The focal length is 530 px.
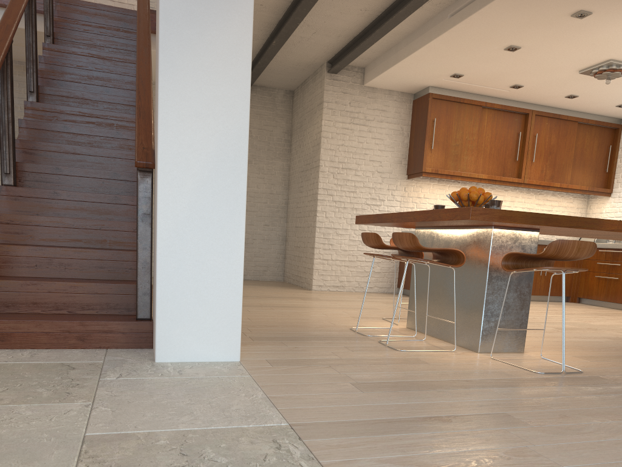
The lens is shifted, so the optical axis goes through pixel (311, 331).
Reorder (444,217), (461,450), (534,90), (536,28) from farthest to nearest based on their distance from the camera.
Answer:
(534,90) > (536,28) > (444,217) > (461,450)

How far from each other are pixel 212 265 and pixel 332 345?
109 centimetres

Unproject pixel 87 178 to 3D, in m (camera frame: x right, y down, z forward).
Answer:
(-1.67, -1.15, 3.95)

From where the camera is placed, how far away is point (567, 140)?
7.85 m

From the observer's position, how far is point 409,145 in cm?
753

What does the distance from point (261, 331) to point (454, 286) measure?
1408 millimetres

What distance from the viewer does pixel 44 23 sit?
5033 mm

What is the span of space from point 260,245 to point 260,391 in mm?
6607

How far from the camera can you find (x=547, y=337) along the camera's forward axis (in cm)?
448

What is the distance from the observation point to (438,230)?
4.04 m

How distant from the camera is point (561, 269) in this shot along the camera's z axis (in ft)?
10.4

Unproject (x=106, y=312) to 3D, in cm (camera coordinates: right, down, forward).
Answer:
(-124, -12, 321)

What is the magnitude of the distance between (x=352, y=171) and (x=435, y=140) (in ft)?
3.92

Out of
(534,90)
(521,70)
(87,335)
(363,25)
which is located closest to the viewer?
(87,335)

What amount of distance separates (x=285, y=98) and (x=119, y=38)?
3.15 m

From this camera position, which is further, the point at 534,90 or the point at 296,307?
the point at 534,90

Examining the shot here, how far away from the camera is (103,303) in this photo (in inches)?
126

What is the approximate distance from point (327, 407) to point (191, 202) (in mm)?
1277

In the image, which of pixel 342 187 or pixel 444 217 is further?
pixel 342 187

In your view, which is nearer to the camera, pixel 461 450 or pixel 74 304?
pixel 461 450

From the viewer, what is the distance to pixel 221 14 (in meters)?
2.57

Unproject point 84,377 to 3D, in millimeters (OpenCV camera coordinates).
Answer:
(-1027, 206, 2396)

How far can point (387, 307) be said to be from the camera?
233 inches
